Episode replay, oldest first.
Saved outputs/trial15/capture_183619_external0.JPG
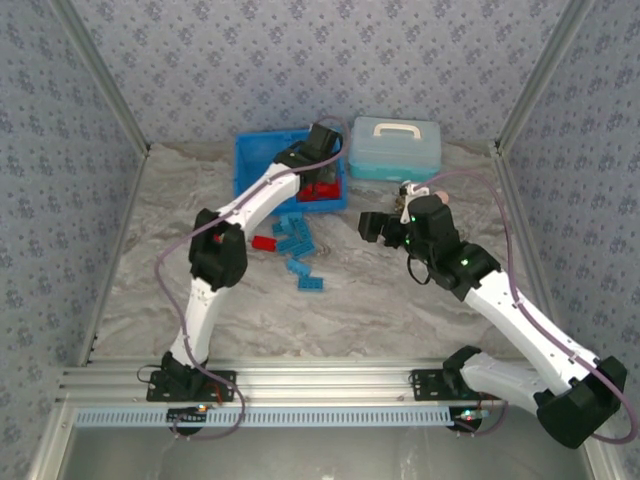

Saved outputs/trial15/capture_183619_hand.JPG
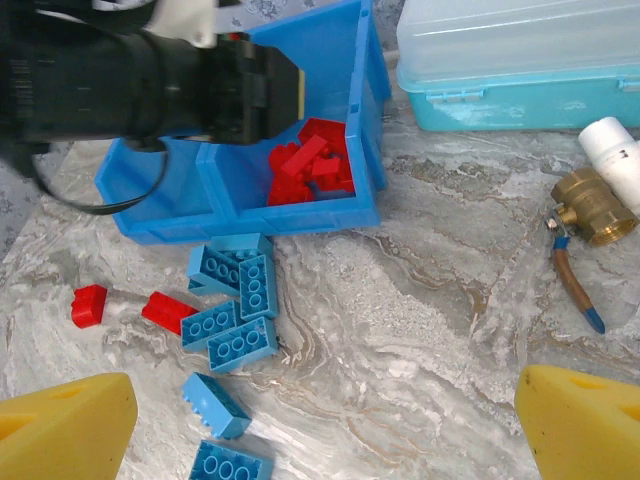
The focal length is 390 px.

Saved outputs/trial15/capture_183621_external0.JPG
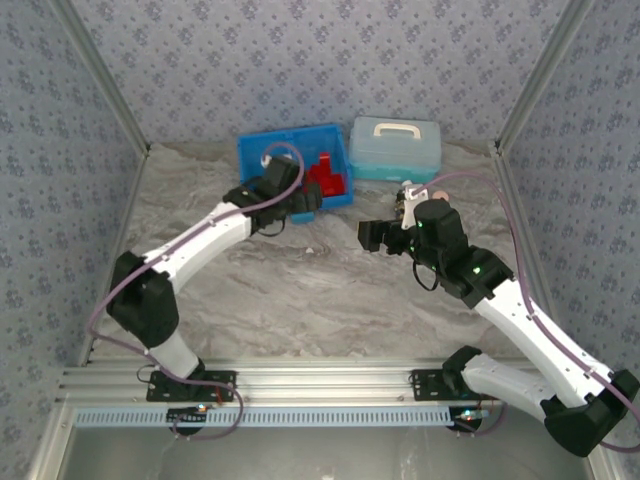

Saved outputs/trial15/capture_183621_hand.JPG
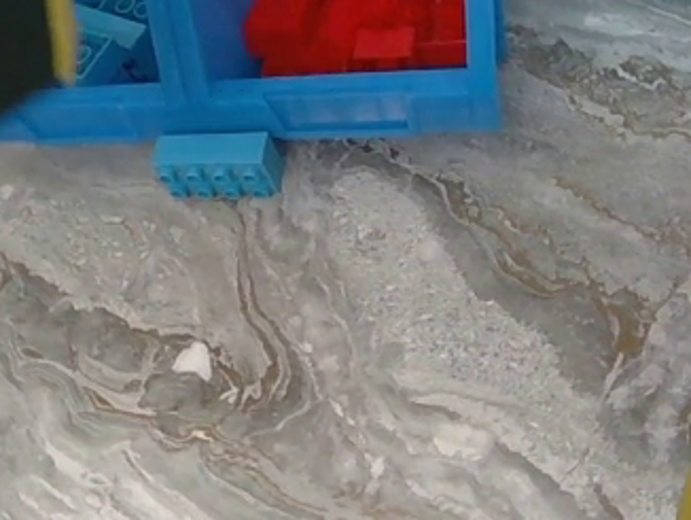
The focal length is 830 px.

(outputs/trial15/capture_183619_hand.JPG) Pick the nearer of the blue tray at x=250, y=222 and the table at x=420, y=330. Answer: Comparing the blue tray at x=250, y=222 with the table at x=420, y=330, the nearer to the camera is the table.
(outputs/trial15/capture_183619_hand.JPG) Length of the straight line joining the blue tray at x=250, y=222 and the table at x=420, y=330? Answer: From the blue tray at x=250, y=222 to the table at x=420, y=330 it is 7.7 inches.
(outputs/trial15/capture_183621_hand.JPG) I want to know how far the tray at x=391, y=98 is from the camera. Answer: The tray at x=391, y=98 is at a depth of 15.2 inches.
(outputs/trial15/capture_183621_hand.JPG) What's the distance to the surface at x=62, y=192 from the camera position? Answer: From the lens, the surface at x=62, y=192 is about 18.8 inches away.
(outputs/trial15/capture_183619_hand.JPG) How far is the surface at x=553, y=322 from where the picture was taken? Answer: The camera sees the surface at x=553, y=322 at a depth of 11.8 inches.
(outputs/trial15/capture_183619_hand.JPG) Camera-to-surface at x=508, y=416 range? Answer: The surface at x=508, y=416 appears at a camera distance of 11.1 inches.
